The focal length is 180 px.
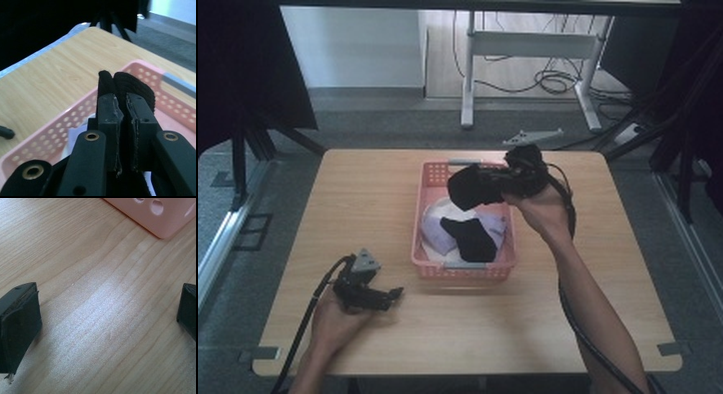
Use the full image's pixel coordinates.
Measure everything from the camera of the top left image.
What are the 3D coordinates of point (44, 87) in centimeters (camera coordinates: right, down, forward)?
(-13.0, -2.7, 43.8)

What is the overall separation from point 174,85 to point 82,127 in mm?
174

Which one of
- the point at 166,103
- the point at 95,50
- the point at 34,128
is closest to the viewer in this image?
the point at 166,103

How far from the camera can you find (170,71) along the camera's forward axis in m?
0.420

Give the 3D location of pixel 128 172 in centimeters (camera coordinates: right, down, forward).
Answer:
(1.4, 3.4, 8.0)

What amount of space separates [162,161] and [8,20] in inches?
54.57

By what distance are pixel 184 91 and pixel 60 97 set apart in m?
0.260

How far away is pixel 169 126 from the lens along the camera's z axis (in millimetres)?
328

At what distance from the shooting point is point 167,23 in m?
1.651

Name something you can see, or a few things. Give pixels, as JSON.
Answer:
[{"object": "dark fabric", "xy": [129, 87]}]

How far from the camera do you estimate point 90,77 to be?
0.442 m

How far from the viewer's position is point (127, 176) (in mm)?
79

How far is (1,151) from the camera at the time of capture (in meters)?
0.343

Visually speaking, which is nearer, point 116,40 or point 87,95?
point 87,95

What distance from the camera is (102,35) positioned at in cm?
55.4

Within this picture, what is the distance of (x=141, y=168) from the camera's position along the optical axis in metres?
0.078

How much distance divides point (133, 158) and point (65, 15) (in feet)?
5.056

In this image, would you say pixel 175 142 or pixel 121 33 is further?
pixel 121 33
